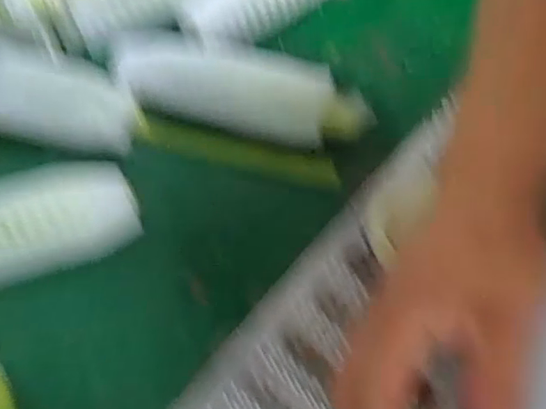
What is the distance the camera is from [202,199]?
19.89 inches

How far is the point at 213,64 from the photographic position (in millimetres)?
499

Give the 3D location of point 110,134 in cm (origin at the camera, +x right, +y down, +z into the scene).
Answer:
(-15.8, -6.8, 49.7)

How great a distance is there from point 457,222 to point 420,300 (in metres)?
0.04

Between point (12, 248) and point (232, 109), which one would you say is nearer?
point (12, 248)

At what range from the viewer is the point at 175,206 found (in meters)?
0.50

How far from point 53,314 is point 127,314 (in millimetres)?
61

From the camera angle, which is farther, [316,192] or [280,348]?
[316,192]

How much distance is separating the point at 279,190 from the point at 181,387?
203 mm

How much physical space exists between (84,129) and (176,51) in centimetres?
11.7

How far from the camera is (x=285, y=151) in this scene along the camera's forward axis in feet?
1.68

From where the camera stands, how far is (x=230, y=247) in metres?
0.49

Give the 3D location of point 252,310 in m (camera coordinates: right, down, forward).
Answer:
(-0.019, 0.096, 0.466)

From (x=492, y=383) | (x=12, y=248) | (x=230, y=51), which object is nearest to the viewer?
(x=492, y=383)

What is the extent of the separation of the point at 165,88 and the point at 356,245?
0.782 feet

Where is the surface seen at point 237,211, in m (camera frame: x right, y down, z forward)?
(-0.034, 0.006, 0.503)

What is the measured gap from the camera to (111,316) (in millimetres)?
445

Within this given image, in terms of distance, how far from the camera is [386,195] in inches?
19.74

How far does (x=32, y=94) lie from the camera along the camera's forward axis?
473 millimetres

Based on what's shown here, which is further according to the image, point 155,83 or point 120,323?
point 155,83

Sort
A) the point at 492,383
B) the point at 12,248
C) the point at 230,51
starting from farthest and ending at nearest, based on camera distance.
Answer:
the point at 230,51, the point at 12,248, the point at 492,383

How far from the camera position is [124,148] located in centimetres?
50.1

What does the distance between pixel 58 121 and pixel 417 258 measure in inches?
14.95
